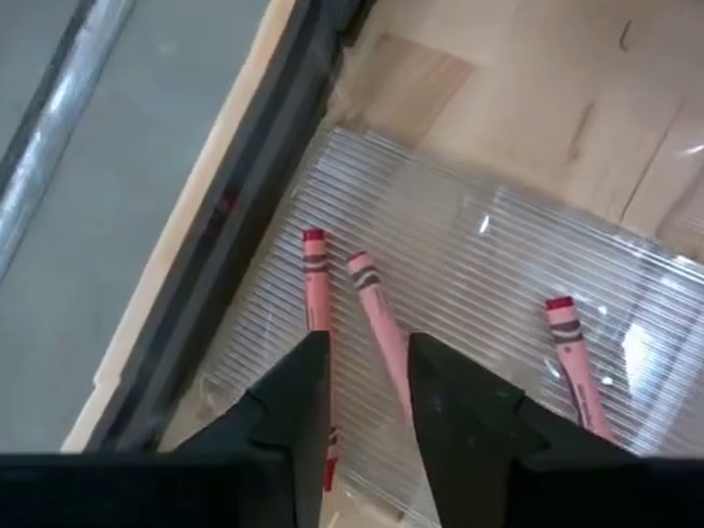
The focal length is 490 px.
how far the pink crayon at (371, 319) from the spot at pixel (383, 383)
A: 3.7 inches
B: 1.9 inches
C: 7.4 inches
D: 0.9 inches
D
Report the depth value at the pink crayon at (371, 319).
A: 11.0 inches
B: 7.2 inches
B
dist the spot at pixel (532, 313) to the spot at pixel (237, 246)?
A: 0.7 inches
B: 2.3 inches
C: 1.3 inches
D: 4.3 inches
D
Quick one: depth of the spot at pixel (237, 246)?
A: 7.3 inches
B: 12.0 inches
A
